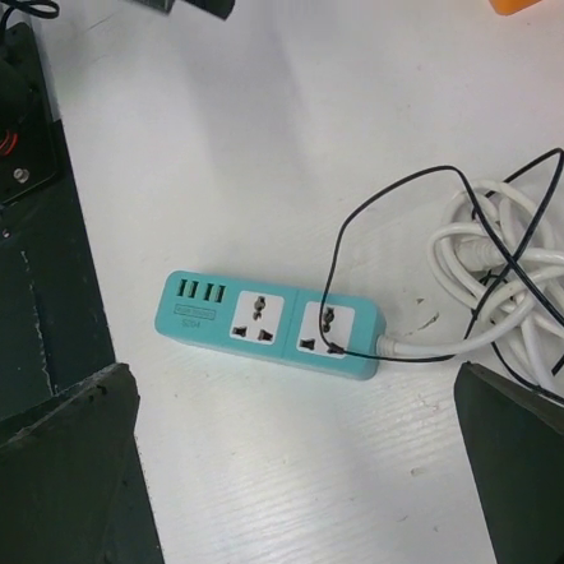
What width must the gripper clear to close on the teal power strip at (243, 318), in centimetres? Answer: About 5.1 cm
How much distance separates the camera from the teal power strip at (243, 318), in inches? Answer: About 14.8 in
